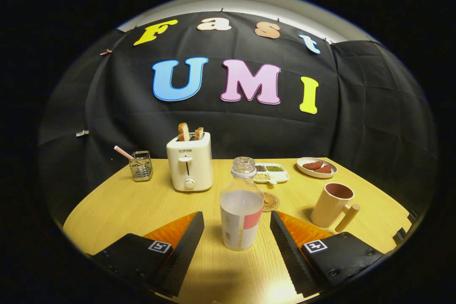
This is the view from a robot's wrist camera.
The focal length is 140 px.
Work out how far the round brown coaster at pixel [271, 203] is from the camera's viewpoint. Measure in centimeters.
34.1 centimeters.
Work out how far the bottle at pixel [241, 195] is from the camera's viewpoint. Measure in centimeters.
15.7 centimeters.
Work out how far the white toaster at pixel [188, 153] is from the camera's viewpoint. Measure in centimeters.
33.6 centimeters.
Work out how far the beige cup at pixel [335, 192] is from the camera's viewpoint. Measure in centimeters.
27.0 centimeters.
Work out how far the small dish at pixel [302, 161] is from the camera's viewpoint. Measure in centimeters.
63.5 centimeters.
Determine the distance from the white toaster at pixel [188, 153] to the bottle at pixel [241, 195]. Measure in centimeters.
23.2 centimeters.
